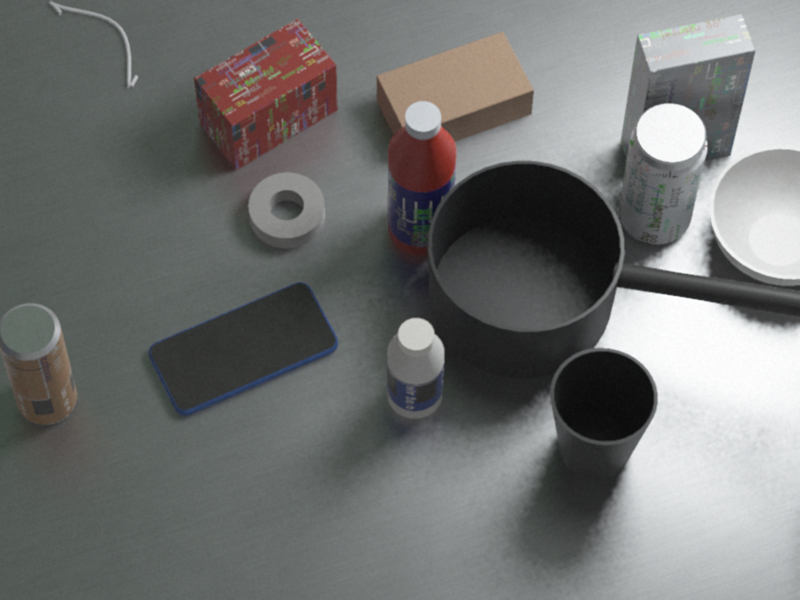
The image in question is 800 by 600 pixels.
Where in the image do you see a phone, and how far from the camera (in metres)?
(242,348), 2.206 metres

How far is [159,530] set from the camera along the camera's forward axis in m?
2.13

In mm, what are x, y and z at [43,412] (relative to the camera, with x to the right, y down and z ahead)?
(-308, 97, 2153)

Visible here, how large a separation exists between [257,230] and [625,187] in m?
0.33

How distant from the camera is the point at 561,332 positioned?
2131 mm

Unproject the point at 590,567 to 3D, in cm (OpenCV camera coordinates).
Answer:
(16.2, 22.7, 211.9)

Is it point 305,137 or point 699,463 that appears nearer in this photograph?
point 699,463

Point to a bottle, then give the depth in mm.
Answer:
(418,176), 2142 mm

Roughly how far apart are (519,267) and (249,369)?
0.26 metres

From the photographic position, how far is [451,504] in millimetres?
2146

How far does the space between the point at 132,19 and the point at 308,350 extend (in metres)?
0.40

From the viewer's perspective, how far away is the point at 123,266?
2.25 meters

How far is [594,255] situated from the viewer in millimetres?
2257

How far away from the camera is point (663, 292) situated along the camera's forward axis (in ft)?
7.02

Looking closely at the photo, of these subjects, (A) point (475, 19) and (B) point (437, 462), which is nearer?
(B) point (437, 462)

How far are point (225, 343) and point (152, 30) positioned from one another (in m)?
0.35

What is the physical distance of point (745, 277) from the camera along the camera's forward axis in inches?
88.66

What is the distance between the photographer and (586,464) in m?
2.12

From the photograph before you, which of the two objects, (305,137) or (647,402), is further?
(305,137)
